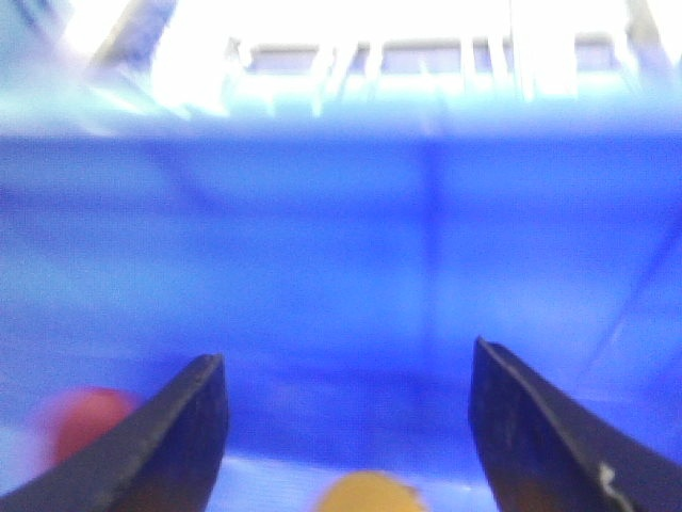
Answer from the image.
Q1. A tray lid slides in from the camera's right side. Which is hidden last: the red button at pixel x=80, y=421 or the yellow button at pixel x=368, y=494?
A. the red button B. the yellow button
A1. A.

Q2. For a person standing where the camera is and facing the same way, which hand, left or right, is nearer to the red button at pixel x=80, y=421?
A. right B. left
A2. B.

